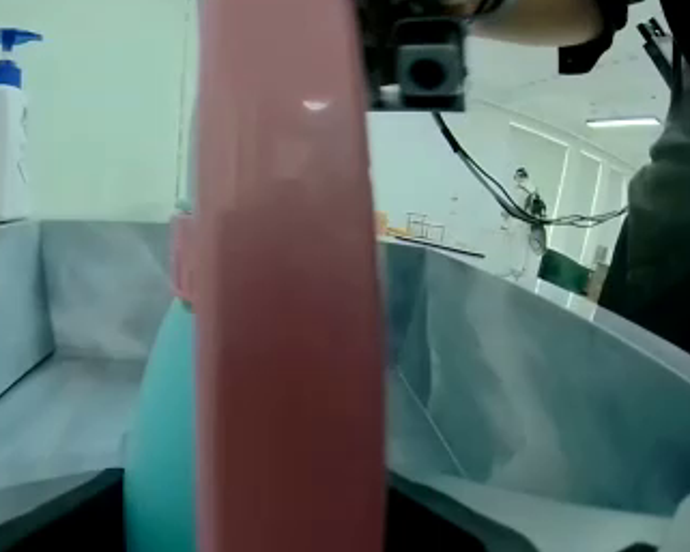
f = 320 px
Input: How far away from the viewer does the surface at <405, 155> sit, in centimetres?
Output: About 446 cm
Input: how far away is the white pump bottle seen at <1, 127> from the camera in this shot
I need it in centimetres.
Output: About 15 cm
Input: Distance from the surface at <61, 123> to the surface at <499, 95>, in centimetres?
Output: About 392 cm
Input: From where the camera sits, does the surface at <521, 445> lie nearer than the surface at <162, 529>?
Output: No
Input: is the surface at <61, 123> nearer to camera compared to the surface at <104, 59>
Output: Yes
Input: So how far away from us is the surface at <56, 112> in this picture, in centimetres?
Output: About 58 cm
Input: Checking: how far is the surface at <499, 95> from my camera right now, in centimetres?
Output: About 332 cm
